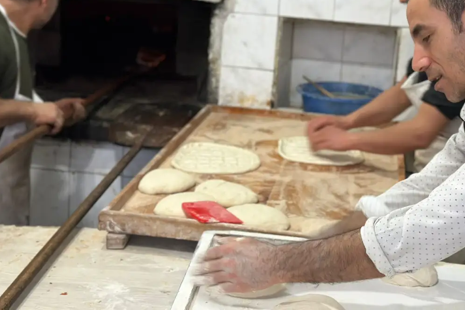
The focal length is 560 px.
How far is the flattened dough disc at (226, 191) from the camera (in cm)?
185.4
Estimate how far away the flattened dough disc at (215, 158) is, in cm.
215.2
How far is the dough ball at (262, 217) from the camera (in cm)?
168.7
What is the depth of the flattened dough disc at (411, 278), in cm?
131.6
